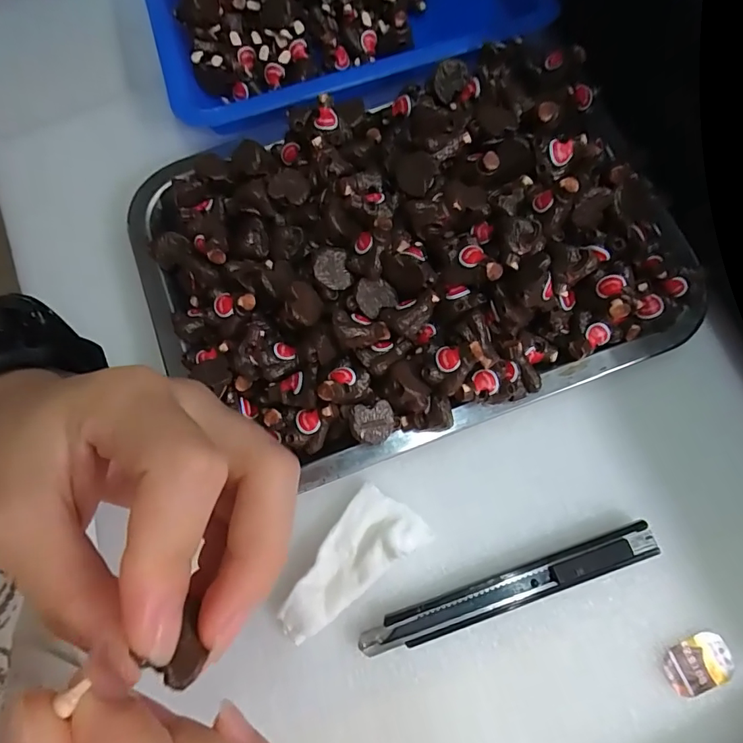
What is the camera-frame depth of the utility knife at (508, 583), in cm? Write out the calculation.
Edges: (357, 646), (652, 536)
Actual size parallel to the image plane ~ 13.8 cm
Size in pixels = sqrt((652 - 357)**2 + (646 - 536)**2) = 315 px
Focal length ~ 470 px
Depth = focal length * actual size / size in pixels = 470 * 13.8 / 315 = 20.6 cm
